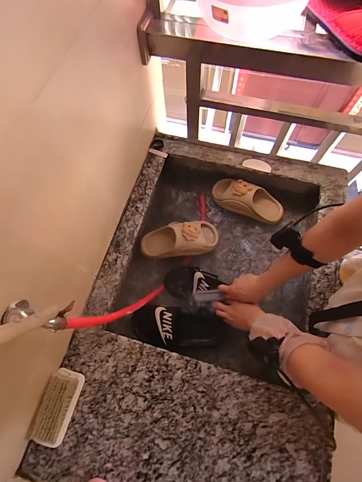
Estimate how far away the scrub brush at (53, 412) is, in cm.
53.7
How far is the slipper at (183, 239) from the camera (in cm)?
78.1
